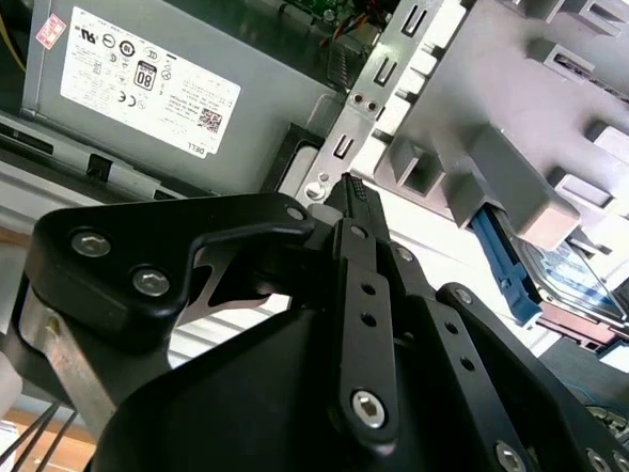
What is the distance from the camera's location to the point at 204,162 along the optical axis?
0.22 meters

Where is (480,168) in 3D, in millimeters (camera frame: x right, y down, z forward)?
(133, -55, 336)

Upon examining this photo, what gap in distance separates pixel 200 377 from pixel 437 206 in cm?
35.7

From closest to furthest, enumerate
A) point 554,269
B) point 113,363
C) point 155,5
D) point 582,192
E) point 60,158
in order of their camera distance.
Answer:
point 113,363, point 155,5, point 60,158, point 554,269, point 582,192

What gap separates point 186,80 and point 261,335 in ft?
0.50

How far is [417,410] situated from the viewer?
79 mm

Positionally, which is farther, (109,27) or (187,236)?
(109,27)

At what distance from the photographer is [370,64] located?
0.572 feet

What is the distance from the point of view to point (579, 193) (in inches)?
14.39

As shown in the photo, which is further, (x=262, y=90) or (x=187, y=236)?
(x=262, y=90)

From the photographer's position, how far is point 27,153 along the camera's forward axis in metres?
0.21

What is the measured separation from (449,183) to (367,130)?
21.3cm

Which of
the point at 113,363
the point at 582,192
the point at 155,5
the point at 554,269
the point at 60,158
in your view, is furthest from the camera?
the point at 582,192

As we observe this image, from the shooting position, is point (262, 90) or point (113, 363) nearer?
point (113, 363)

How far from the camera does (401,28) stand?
165 millimetres

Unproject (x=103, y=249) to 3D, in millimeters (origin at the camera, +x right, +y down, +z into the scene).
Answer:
(-39, 2, 79)

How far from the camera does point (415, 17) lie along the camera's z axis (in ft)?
0.53

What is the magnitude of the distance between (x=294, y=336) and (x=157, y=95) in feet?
0.52

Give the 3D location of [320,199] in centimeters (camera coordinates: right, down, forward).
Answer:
(0.3, -1.8, 20.9)

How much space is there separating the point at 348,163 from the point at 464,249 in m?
0.27

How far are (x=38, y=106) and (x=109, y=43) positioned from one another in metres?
0.05

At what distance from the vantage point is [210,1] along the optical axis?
0.753 feet

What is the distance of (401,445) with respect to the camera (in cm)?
7.0
